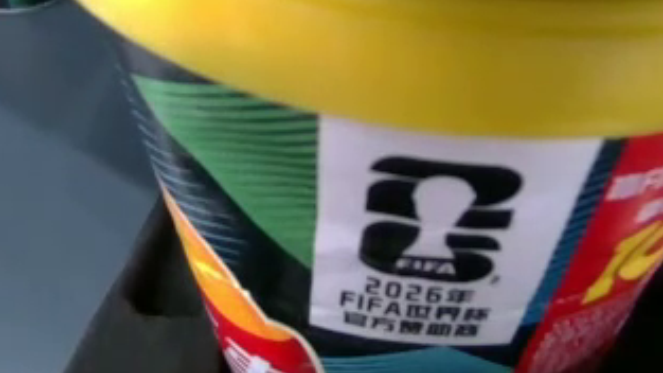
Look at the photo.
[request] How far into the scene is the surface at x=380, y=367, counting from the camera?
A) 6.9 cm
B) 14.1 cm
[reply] A
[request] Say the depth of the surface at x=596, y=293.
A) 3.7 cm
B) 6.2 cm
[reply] B
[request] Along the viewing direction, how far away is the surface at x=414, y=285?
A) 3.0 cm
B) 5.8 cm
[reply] B
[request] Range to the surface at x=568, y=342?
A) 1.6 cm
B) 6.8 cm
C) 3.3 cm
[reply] B
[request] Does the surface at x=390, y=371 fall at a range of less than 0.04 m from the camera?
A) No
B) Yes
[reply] A
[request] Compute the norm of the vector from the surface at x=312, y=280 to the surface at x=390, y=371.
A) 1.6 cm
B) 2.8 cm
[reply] A
